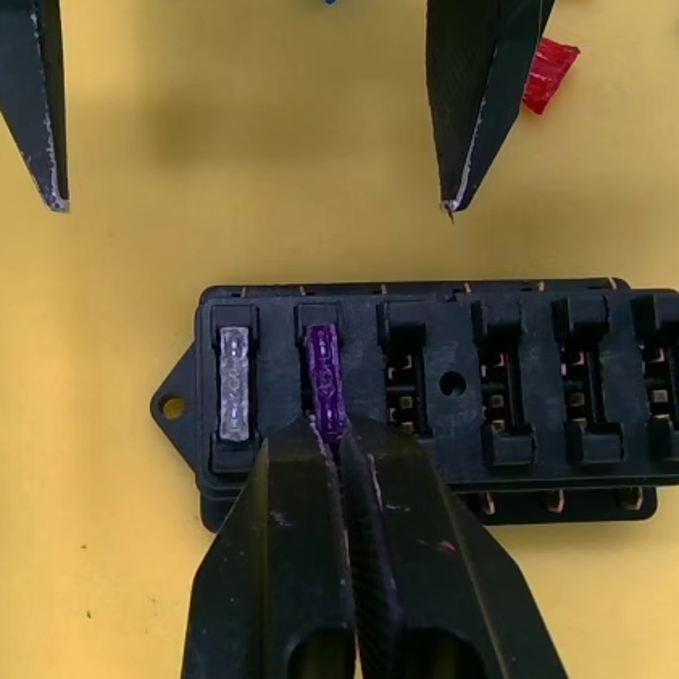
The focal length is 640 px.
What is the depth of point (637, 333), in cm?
11.4
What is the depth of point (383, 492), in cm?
7.2
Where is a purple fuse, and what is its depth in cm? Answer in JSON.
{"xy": [320, 363], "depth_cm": 10.8}
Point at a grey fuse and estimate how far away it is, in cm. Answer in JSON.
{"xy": [237, 384], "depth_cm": 10.6}
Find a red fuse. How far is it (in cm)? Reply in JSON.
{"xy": [544, 74], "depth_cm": 14.8}
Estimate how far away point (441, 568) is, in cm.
6.3
